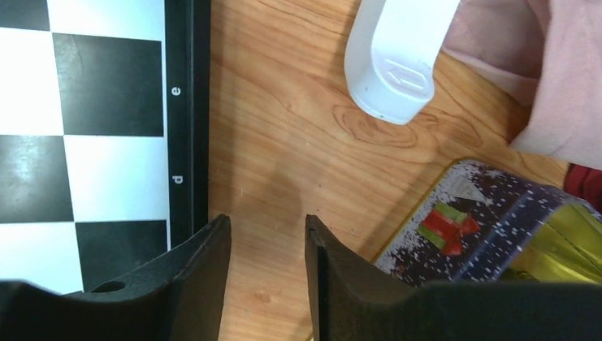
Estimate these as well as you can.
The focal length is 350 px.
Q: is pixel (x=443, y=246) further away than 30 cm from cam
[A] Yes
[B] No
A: [B] No
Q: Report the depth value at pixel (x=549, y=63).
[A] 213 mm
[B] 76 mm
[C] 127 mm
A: [C] 127 mm
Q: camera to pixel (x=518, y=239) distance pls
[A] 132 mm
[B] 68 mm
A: [A] 132 mm
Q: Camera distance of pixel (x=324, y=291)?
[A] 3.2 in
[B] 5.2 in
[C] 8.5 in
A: [A] 3.2 in
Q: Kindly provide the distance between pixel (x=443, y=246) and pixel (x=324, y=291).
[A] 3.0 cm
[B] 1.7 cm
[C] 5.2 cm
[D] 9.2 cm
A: [D] 9.2 cm
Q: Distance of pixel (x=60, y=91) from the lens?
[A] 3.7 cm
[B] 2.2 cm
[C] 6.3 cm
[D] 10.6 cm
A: [D] 10.6 cm
